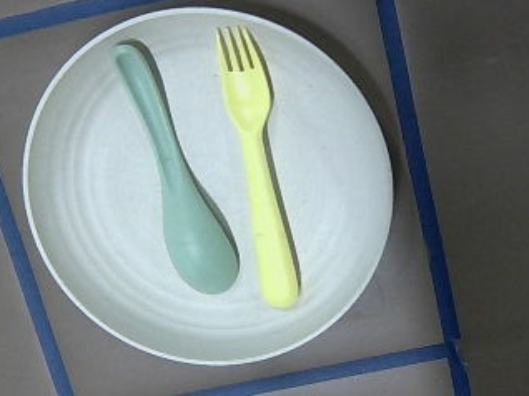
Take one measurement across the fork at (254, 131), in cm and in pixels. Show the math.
Physical span ≈ 15.7 cm
Edge pixels: (235, 29), (288, 307)
Span in pixels = sqrt((288 - 235)^2 + (307 - 29)^2) = 283 px
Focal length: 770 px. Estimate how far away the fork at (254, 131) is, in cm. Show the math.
Distance from the camera = focal length * physical span / span in pixels = 770 * 15.7 / 283 = 42.7 cm
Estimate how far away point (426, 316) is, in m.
0.457
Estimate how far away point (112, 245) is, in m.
0.447
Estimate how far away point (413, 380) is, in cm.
46.6
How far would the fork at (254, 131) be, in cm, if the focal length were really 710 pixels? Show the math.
Distance from the camera = focal length * physical span / span in pixels = 710 * 15.7 / 283 = 39.4 cm
